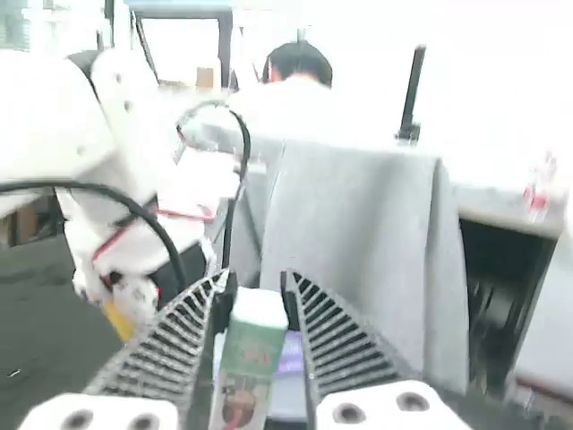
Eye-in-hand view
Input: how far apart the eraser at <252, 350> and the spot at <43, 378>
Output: approx. 376 millimeters
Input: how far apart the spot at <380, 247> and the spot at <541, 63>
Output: approx. 1643 millimeters
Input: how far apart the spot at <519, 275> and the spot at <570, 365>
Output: approx. 371 millimeters
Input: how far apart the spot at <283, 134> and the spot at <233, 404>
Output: approx. 546 millimeters
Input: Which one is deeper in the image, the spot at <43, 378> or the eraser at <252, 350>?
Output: the spot at <43, 378>
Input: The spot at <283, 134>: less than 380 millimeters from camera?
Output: no
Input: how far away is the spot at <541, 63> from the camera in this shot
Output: approx. 1749 millimeters
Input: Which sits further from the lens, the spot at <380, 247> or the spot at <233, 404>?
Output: the spot at <380, 247>
